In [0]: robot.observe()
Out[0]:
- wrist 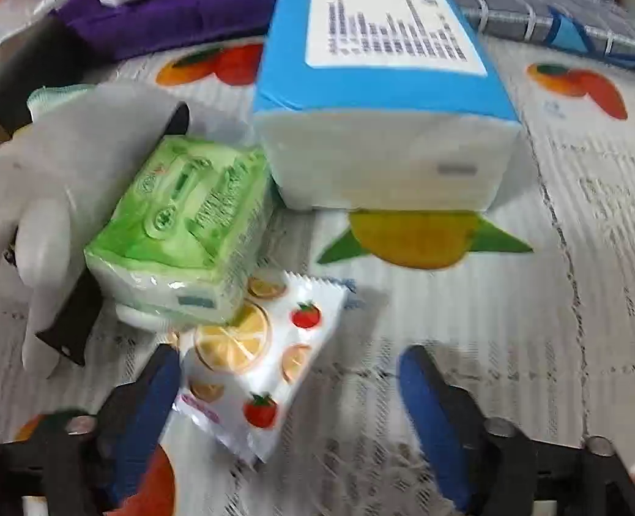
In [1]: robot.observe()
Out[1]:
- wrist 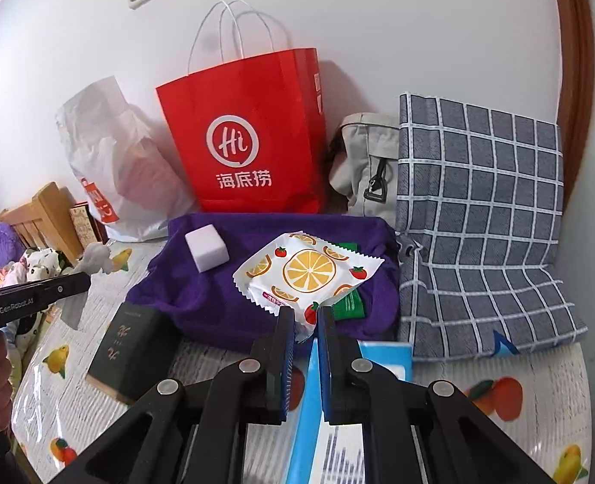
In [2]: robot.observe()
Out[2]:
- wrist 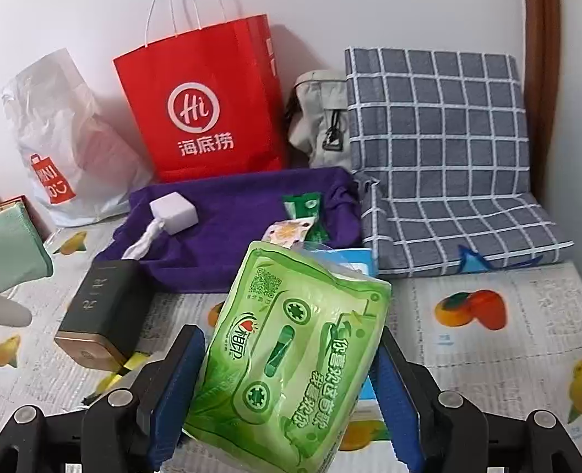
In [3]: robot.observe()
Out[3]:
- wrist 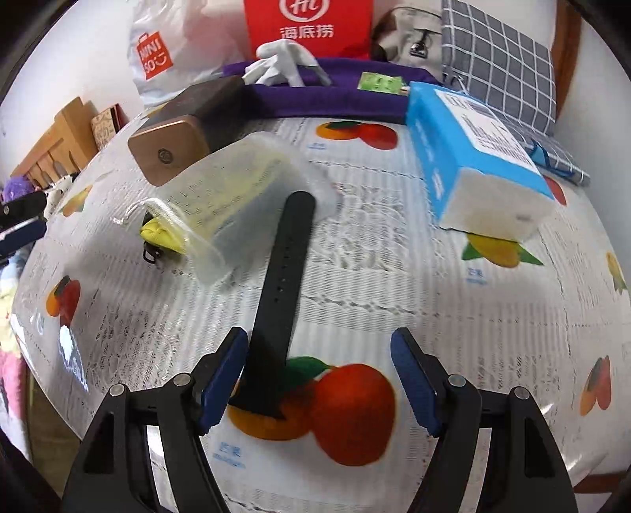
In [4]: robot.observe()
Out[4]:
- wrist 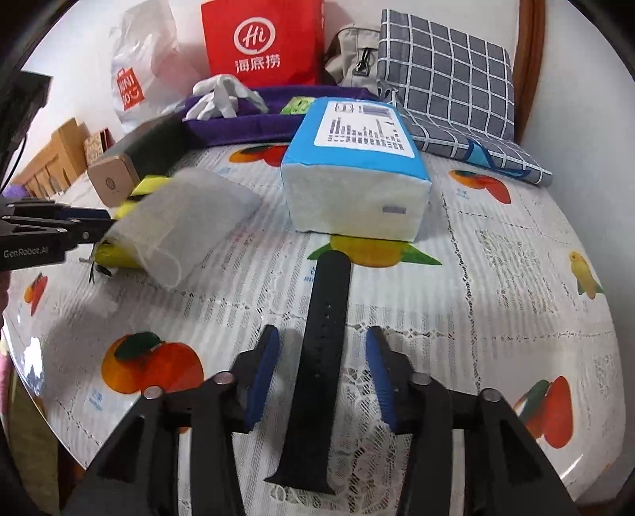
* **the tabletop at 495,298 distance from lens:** 136 millimeters
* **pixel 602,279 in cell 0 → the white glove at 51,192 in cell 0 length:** 219 millimeters
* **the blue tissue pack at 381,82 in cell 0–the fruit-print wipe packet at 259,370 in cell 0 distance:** 99 millimeters
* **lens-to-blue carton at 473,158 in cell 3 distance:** 110 millimeters
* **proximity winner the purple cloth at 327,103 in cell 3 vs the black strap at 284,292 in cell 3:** the black strap
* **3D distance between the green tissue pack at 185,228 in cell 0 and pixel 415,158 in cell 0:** 79 millimeters
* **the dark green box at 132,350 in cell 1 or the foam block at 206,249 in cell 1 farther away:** the foam block
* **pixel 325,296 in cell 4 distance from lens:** 136 millimeters
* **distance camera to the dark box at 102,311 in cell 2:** 313 millimeters
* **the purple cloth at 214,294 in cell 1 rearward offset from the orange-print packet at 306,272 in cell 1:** 210 millimeters
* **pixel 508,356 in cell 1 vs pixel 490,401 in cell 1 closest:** pixel 490,401 in cell 1
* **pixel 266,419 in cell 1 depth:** 62 millimeters
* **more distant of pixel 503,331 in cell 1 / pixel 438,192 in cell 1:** pixel 438,192 in cell 1
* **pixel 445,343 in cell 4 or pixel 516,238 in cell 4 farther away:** pixel 516,238 in cell 4
